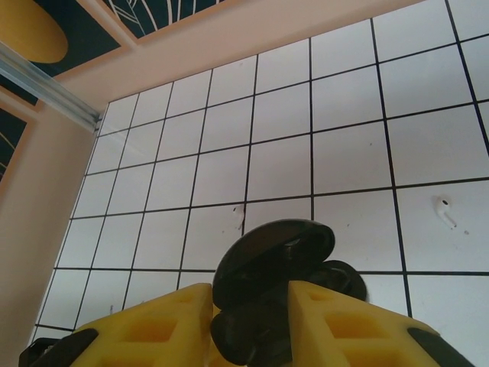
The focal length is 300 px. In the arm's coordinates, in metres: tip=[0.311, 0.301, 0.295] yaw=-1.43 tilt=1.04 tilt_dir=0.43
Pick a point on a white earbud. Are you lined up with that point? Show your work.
White earbud: pixel (442, 206)
Where the gripper would land if lowered straight down: (254, 299)
Offset right in the picture ≈ 0.100 m
Offset up in the picture ≈ 0.123 m
Picture right, in the arm's axes = (cos(yaw), sin(yaw)) = (cos(-1.43), sin(-1.43)) = (0.140, -0.990)
Picture up, in the arm's axes = (-sin(yaw), cos(yaw)) = (0.990, 0.140)
Move = offset right * picture right + offset up * picture up = 0.100 * (0.140, -0.990) + 0.123 * (0.990, 0.140) = (0.136, -0.082) m
New position = tip + move = (0.311, 0.301) + (0.136, -0.082) = (0.447, 0.219) m
Distance to move = sqrt(0.136^2 + (-0.082)^2) = 0.159 m
Lined up (within 0.02 m)? 0.159 >= 0.02, so no
